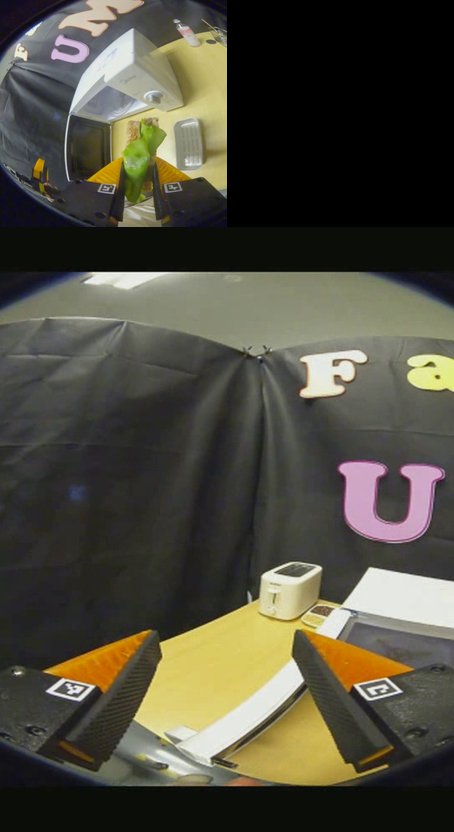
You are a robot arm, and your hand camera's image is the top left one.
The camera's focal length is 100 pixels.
Of pixel (x=80, y=178) and the microwave oven at pixel (x=127, y=78), the lower depth value goes to the microwave oven at pixel (x=127, y=78).
The ribbed white tray at pixel (x=188, y=143) has a depth from the camera of 21.2 cm.
The food at pixel (x=139, y=151) appears at a camera distance of 9.7 cm.
The camera is separated from pixel (x=100, y=150) by 49.7 cm.
From the camera's viewpoint, the farther of pixel (x=131, y=69) and pixel (x=185, y=53) is pixel (x=185, y=53).
The Euclidean distance from the ribbed white tray at pixel (x=188, y=143) to the microwave oven at pixel (x=127, y=78) measures 24.9 cm.
Seen from the camera, pixel (x=110, y=116) lies at a depth of 53.0 cm.
From the viewpoint of this photo, pixel (x=144, y=92) is 21.0 cm away.
